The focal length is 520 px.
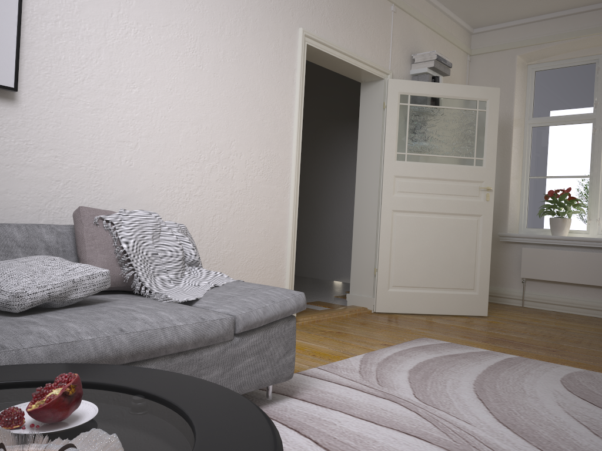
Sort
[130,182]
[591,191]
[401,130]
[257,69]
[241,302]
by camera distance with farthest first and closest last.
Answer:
[591,191] → [401,130] → [257,69] → [130,182] → [241,302]

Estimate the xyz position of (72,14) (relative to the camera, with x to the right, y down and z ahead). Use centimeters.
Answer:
(-126, -107, 263)

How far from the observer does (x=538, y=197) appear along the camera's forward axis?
6.10m

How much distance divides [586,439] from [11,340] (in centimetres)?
208

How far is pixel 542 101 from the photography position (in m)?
6.10

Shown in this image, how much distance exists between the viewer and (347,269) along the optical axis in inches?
288

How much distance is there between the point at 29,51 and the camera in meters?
2.49

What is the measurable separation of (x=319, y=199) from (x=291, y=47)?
393 cm

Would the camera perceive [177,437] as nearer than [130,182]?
Yes

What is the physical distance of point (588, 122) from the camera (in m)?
5.75

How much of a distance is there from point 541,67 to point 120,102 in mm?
5028

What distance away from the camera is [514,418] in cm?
225

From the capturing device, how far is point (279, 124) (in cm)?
381

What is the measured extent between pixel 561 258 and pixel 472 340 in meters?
2.18

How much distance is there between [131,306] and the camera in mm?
1956

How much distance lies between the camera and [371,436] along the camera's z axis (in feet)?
6.50

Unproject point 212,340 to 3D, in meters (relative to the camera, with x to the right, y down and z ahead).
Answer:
(-0.41, 0.43, 1.94)

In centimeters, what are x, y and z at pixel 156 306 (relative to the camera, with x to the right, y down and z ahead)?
(-63, 31, 200)

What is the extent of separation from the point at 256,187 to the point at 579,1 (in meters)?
4.03

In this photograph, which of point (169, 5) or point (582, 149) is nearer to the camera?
point (169, 5)

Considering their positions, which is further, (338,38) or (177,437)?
(338,38)

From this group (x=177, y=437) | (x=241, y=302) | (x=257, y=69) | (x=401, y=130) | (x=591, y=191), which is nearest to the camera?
(x=177, y=437)

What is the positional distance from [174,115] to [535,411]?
2505mm
